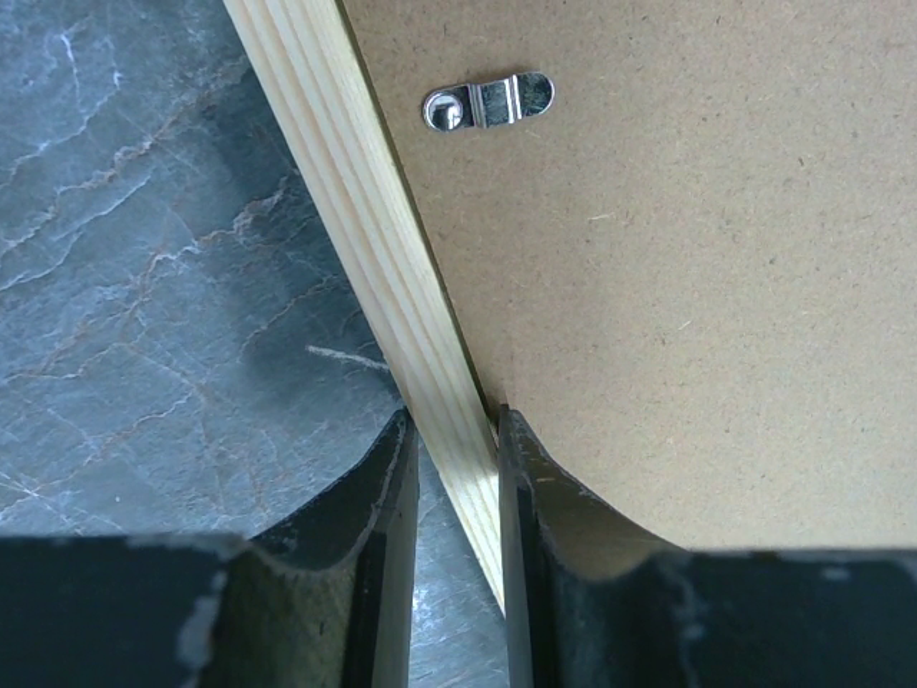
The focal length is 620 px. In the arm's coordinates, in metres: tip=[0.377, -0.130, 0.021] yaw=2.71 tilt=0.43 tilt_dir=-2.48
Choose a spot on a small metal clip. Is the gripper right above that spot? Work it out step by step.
Small metal clip: at (495, 103)
Spot straight below the gripper: (460, 422)
Offset right in the image ≈ 0.007 m
Offset up in the image ≈ 0.071 m
Image right, in the arm's axes = (cos(yaw), sin(yaw)) = (cos(2.71), sin(2.71)) = (-0.908, 0.418)
Image up, in the arm's axes = (-sin(yaw), cos(yaw)) = (-0.418, -0.908)
Move = offset right × image right + offset up × image up = 0.007 × (-0.908, 0.418) + 0.071 × (-0.418, -0.908) = (-0.036, -0.062) m
New position = tip + move = (0.377, -0.130) + (-0.036, -0.062) = (0.341, -0.192) m
Length of the move = √((-0.036)² + (-0.062)²) = 0.072 m
Lined up (within 0.02 m)? 0.072 ≥ 0.02, so no
